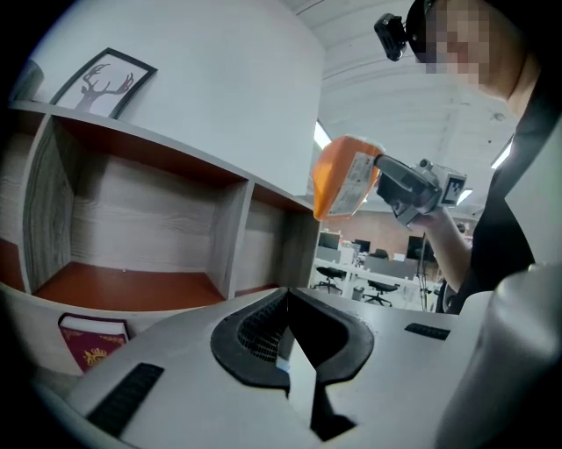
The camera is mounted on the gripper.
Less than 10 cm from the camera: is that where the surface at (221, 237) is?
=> no
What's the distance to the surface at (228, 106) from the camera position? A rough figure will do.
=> 26 cm
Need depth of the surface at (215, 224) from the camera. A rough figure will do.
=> 27 cm
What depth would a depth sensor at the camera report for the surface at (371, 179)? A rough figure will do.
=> 20 cm
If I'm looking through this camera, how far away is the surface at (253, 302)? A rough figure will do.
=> 8 cm
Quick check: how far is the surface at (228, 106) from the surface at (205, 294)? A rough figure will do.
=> 43 cm
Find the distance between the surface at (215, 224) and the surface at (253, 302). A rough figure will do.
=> 23 cm
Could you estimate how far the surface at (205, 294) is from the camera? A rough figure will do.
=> 19 cm
